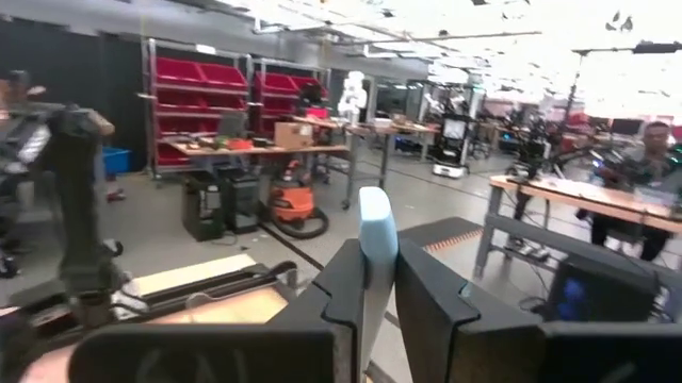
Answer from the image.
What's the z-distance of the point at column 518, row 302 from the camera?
2.59 m
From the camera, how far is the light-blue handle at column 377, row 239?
0.09 m
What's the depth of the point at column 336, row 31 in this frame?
5.59 m
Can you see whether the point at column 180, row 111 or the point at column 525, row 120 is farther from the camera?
the point at column 525, row 120
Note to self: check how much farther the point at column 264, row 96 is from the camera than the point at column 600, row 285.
2.66 m
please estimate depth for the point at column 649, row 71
4.04 m
